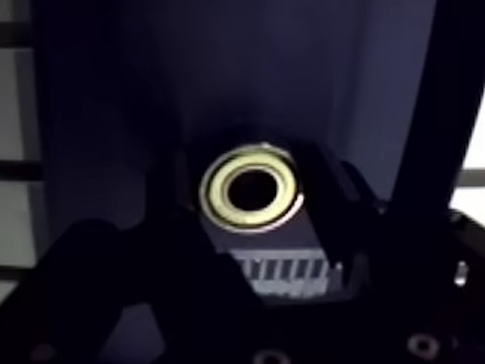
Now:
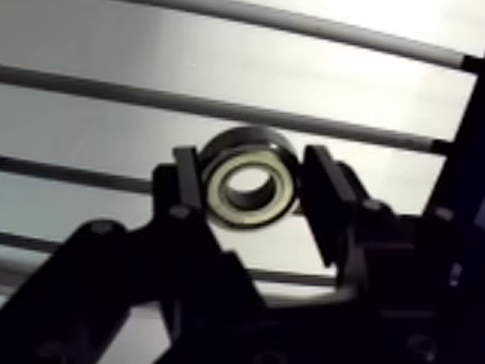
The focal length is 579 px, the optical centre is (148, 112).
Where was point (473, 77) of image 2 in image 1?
[20, 187]
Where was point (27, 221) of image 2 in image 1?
out of view
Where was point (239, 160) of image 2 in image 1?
moved
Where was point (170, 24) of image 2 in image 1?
out of view
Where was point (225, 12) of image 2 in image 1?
out of view
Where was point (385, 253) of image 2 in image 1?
on the gripper
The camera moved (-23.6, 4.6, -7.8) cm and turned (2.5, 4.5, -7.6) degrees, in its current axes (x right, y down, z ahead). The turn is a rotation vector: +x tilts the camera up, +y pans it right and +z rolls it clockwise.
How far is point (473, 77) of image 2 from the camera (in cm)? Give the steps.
Same point in image 1: (20, 187)
Lens distortion: too large to triangulate
Estimated depth ≈ 27.1 cm
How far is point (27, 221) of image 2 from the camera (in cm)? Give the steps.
Same point in image 1: out of view, so can't triangulate
Estimated depth ≈ 30.9 cm
